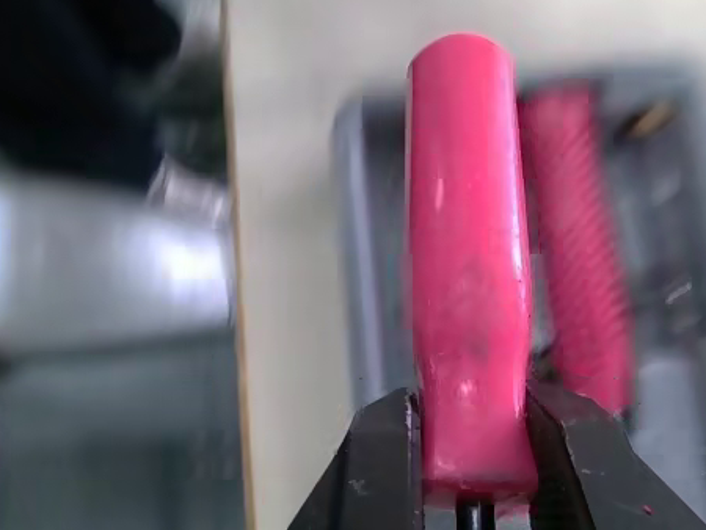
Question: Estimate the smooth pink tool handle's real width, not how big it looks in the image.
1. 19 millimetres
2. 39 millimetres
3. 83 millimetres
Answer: 1

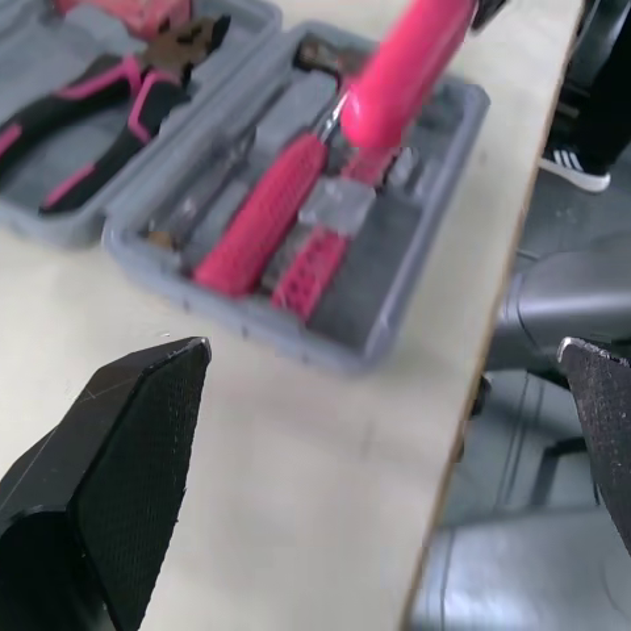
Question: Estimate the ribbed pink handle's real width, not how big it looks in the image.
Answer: 23 millimetres

